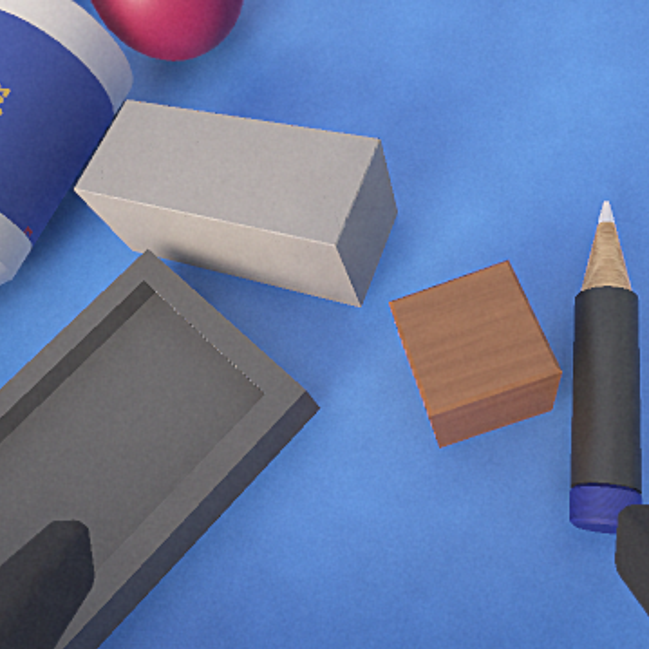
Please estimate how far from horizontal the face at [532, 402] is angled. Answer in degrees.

90°

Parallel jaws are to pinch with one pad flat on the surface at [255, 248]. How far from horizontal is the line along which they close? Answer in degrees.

0°

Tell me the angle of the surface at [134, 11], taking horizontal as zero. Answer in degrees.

75°

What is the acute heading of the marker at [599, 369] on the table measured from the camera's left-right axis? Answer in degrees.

80°

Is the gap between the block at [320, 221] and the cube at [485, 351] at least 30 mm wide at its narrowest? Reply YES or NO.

NO

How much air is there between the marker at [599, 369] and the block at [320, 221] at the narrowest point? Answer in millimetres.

58 mm

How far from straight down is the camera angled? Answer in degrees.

28°

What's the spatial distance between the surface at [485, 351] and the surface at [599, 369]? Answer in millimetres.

31 mm

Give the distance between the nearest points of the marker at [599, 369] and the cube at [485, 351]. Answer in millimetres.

4 mm

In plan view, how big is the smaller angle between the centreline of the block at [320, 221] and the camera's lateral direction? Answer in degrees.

21°

